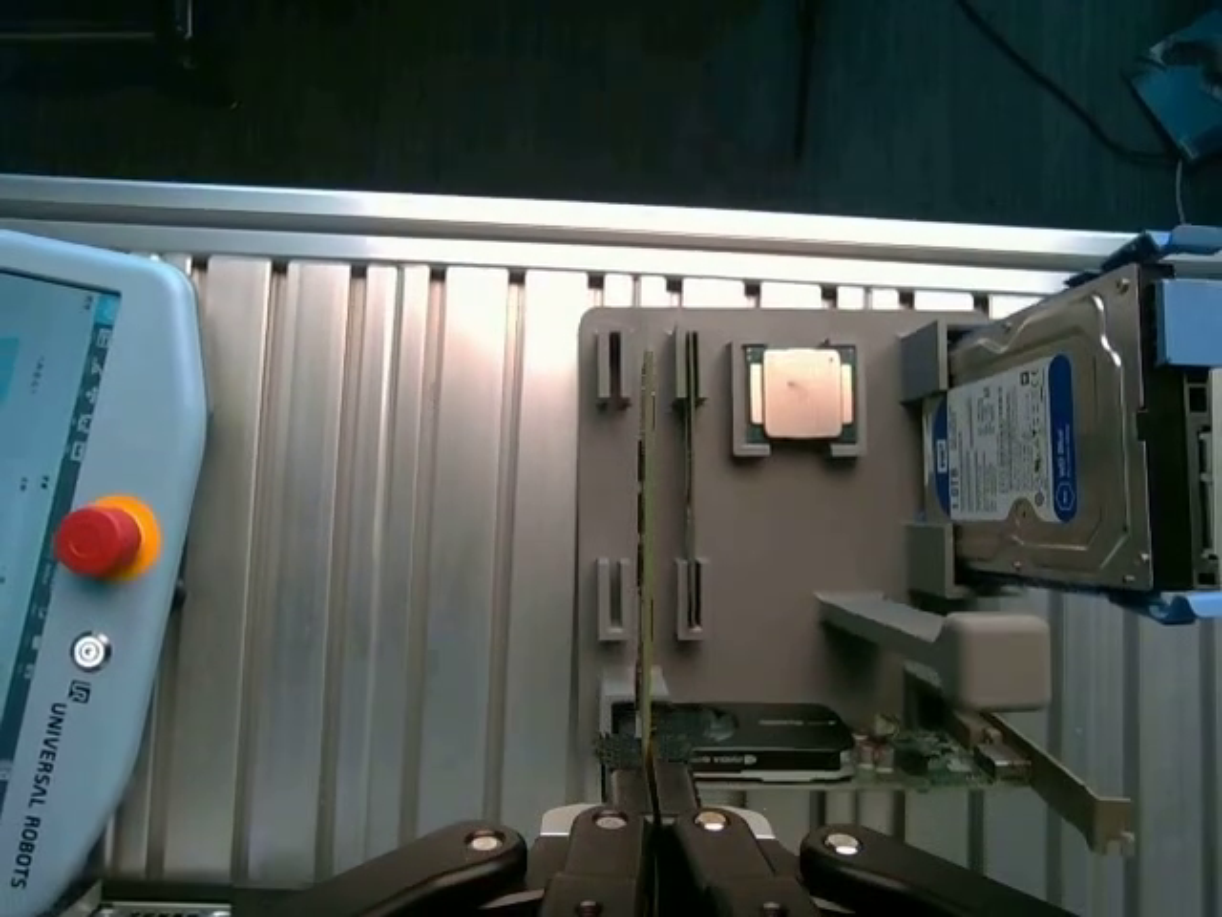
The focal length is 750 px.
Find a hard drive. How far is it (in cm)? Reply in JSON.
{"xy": [1066, 444], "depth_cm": 25.7}
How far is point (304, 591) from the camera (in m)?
0.364
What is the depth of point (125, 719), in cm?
32.1
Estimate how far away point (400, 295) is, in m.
0.378
